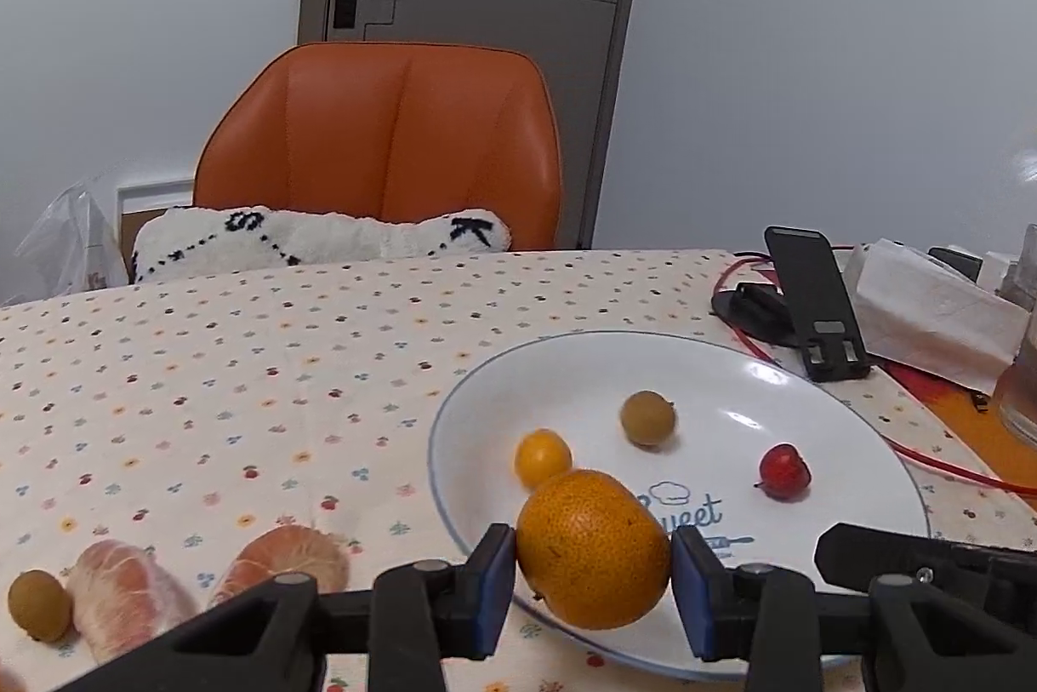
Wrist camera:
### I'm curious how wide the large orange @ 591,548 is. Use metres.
about 0.041 m

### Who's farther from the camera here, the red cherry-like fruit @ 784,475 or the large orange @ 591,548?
the red cherry-like fruit

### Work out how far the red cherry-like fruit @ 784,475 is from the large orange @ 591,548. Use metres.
about 0.159 m

